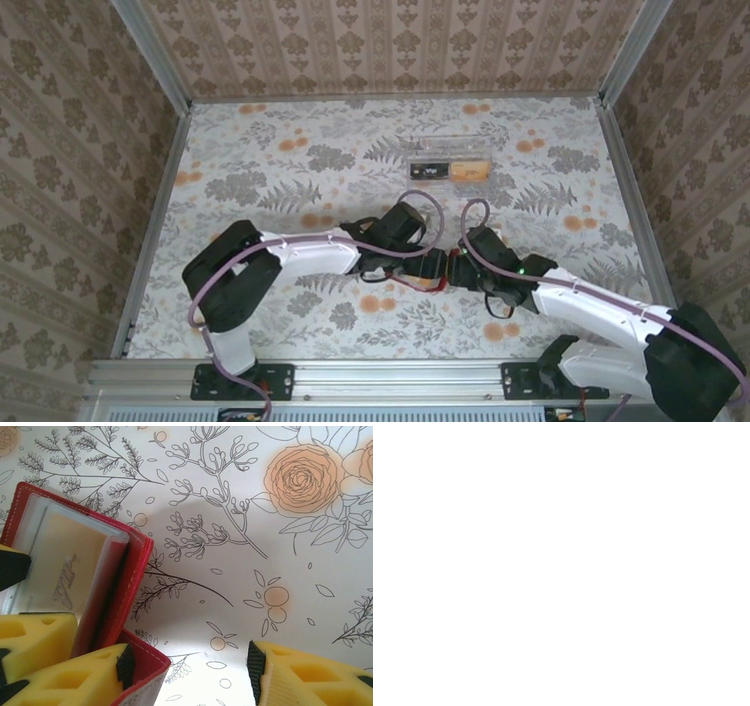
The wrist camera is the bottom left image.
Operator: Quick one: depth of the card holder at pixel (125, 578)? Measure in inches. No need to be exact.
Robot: 4 inches.
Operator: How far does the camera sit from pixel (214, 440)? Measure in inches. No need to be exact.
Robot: 5 inches.
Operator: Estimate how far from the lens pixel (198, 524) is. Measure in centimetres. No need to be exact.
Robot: 14 centimetres.
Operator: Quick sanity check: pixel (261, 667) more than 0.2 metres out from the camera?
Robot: Nope.
